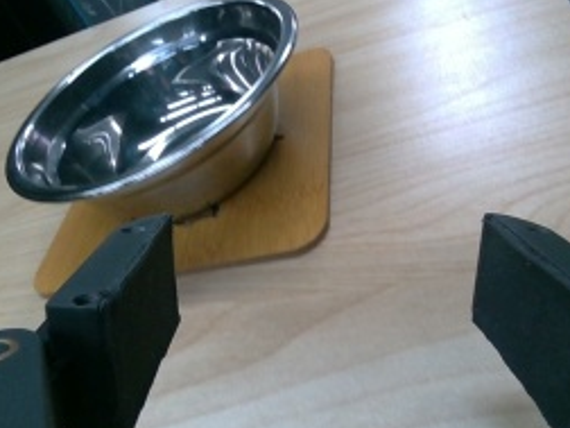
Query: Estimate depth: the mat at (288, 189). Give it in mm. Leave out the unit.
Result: 200
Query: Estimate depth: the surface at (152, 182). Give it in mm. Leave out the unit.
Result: 168
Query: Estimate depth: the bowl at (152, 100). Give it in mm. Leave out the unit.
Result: 257
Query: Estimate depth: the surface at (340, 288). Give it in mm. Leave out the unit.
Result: 163
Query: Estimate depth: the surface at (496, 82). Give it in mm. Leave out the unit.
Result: 202
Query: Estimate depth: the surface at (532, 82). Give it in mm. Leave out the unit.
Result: 194
